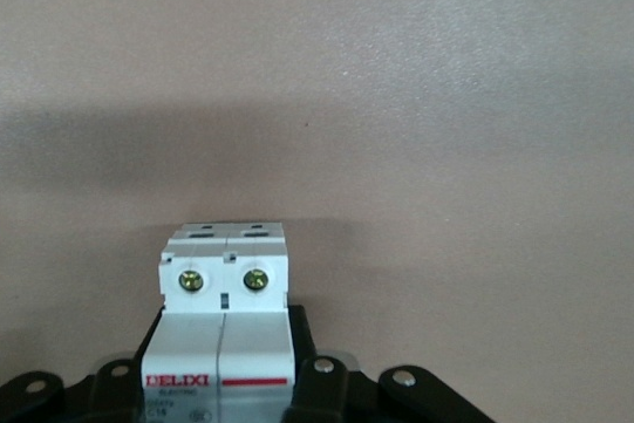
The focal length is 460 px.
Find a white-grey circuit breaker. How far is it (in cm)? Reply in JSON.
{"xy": [218, 364], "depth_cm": 11.0}
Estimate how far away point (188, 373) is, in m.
0.108
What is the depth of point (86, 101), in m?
0.160
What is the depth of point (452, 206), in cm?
16.3
